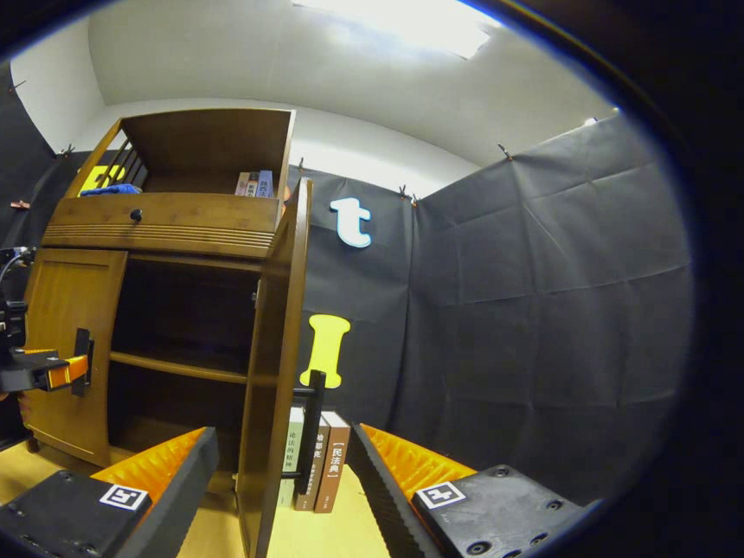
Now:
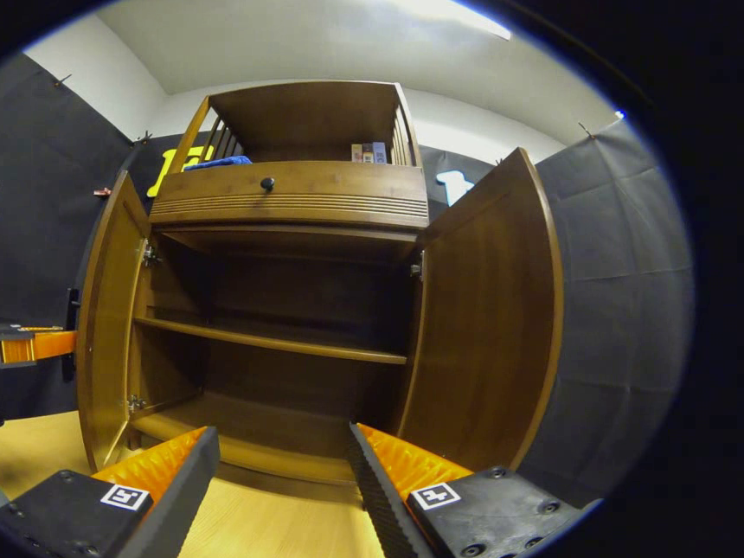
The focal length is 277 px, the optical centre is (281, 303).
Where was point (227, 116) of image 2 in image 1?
[134, 139]
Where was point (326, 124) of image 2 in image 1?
[222, 151]
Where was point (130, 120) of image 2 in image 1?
[60, 132]
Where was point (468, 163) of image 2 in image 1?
[368, 189]
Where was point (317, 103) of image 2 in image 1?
[215, 131]
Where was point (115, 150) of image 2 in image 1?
[38, 162]
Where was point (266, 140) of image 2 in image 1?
[169, 164]
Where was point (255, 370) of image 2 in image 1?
[139, 387]
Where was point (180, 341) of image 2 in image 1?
hidden
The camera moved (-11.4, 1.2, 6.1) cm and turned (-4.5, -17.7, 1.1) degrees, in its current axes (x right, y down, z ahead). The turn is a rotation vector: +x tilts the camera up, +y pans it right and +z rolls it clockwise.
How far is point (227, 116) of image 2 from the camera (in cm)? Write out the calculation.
Same point in image 1: (134, 139)
Lens distortion: too large to triangulate
Depth by eye ≈ 73.6 cm
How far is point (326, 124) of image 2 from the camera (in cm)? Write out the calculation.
Same point in image 1: (222, 151)
Lens distortion: too large to triangulate
Depth by eye ≈ 72.9 cm
